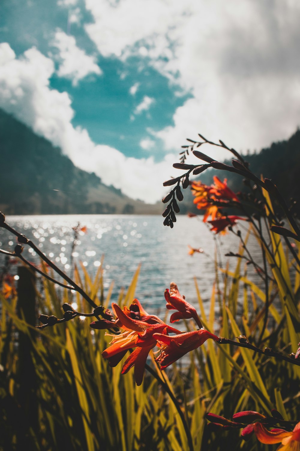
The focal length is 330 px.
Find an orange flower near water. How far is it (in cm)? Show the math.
Position in the image: (132, 340)
Endpoints: (127, 309), (138, 385)
Size in the image = sqrt((138 - 127)**2 + (385 - 309)**2) = 77 px
Actual size ~ 4.3 cm
Depth = focal length * actual size / size in the image = 330 * 4.3 / 77 = 18.4 cm
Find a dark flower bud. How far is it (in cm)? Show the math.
Position in the image: (248, 416)
Endpoints: (232, 417), (265, 415)
Size in the image = sqrt((265 - 232)**2 + (417 - 415)**2) = 33 px
Actual size ~ 1.5 cm
Depth = focal length * actual size / size in the image = 330 * 1.5 / 33 = 15.0 cm
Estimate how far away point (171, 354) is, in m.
0.171
